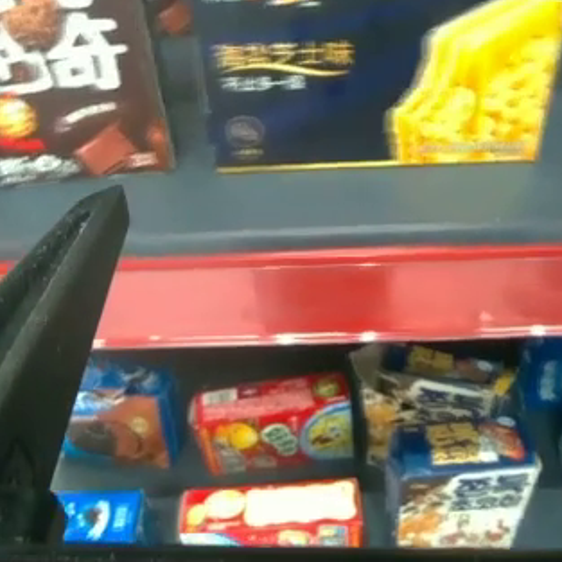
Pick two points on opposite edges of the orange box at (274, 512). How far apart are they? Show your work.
True size ≈ 14.6 cm
Endpoints: (180, 512), (361, 512)
Size in the image = 361 − 180 = 181 px
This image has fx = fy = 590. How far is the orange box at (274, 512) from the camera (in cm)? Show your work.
Distance from the camera = focal length × true size ÷ size in the image = 590 × 14.6 ÷ 181 = 47.6 cm
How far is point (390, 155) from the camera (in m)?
0.29
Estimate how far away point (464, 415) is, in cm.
50.2
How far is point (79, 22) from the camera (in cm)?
24.9
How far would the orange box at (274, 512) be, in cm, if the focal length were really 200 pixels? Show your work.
Distance from the camera = focal length × true size ÷ size in the image = 200 × 14.6 ÷ 181 = 16.1 cm
